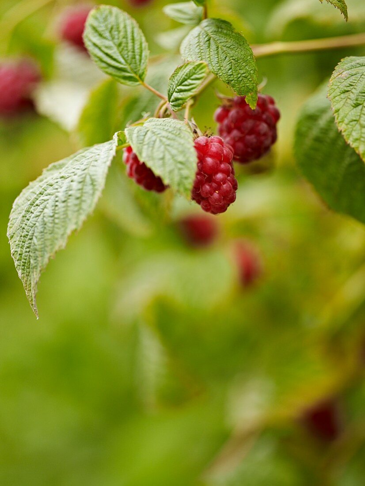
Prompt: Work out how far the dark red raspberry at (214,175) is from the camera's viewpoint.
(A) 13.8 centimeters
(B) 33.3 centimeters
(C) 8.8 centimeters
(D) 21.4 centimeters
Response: D

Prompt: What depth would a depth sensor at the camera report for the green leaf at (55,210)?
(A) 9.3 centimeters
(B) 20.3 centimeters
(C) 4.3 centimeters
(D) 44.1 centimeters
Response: B

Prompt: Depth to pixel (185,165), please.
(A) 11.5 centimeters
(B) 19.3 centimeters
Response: B

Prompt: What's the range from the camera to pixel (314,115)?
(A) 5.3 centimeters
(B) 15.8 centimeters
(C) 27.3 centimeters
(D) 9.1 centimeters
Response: C

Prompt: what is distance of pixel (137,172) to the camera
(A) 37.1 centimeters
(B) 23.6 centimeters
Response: B

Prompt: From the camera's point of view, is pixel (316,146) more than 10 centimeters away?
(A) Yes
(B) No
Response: A

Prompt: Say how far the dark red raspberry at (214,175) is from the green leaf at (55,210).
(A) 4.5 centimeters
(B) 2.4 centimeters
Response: A

